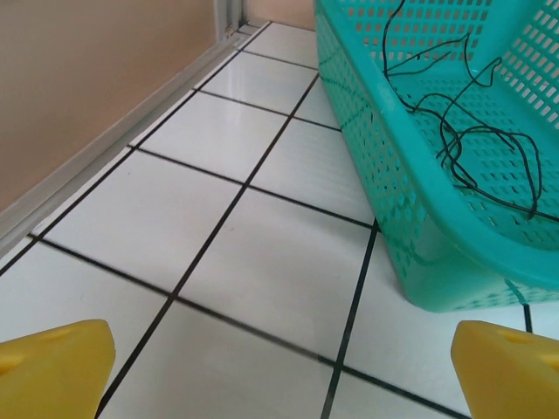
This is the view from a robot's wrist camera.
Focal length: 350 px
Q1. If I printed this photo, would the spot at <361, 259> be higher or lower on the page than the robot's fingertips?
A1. higher

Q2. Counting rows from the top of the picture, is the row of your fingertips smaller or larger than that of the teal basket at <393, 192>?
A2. larger

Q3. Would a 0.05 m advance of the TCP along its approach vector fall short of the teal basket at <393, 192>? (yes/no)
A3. yes

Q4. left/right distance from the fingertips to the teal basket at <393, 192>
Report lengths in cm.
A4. right 6.1

